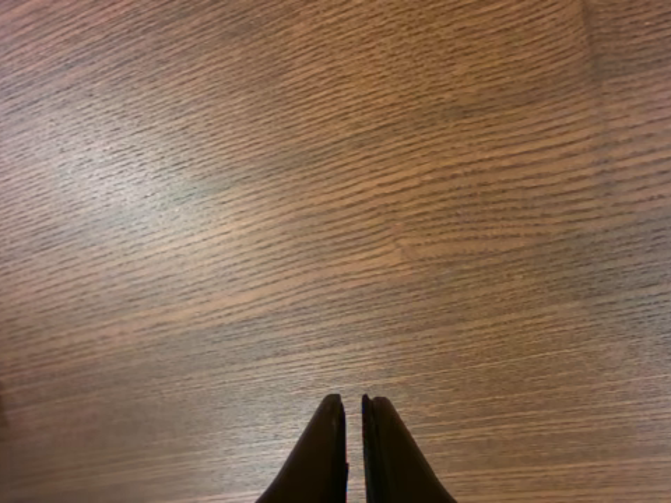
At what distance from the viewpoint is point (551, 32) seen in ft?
0.456

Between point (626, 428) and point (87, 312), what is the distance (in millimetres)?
229

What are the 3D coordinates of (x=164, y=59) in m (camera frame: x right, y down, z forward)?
(-0.063, -0.071, 0.170)

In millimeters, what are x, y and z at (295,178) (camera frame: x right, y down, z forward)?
(-14, -27, 170)

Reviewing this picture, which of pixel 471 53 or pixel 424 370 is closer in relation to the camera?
pixel 471 53

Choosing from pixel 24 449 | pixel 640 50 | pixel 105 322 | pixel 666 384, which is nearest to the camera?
pixel 640 50

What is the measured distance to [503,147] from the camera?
0.152 m

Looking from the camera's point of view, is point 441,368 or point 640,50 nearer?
point 640,50

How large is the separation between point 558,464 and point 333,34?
0.608ft

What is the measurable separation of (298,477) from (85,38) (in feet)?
0.594

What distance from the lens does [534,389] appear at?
0.560 ft

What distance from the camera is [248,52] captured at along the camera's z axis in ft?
0.532

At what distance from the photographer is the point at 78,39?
6.90 inches

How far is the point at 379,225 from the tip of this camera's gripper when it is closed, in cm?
8.6

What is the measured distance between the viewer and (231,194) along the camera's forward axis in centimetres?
17.8

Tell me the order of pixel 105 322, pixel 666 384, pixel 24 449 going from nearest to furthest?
pixel 666 384 → pixel 105 322 → pixel 24 449

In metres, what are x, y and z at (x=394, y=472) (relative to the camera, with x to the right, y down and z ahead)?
(0.008, 0.030, 0.061)

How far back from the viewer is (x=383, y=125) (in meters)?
0.158

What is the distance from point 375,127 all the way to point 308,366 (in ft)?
0.327

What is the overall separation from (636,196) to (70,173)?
215mm

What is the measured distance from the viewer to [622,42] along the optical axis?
0.444ft

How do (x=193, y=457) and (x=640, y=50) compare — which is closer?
(x=640, y=50)

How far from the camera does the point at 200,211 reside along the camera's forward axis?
0.182 m

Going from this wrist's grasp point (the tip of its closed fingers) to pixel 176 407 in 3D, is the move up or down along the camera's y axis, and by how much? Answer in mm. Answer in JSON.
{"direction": "down", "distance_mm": 36}

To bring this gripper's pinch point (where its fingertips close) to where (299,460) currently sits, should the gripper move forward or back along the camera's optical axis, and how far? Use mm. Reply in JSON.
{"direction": "back", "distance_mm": 29}

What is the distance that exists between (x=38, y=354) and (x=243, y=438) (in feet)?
0.344

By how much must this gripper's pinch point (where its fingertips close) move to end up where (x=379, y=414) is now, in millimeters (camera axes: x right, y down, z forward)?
(2, -5, -14)
